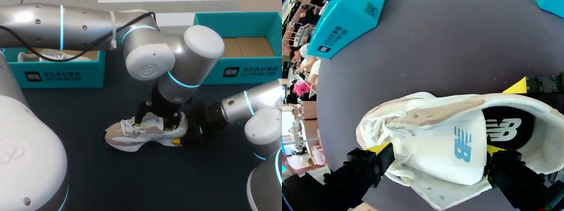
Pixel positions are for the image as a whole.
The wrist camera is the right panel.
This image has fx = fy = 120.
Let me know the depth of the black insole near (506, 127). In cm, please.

10.4 cm.

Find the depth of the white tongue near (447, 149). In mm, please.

84 mm.

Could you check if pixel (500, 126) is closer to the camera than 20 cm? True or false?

True.

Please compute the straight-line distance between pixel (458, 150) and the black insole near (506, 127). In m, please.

0.073 m.

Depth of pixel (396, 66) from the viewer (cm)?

20.9 cm.

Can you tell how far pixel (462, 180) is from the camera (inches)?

3.0 in.

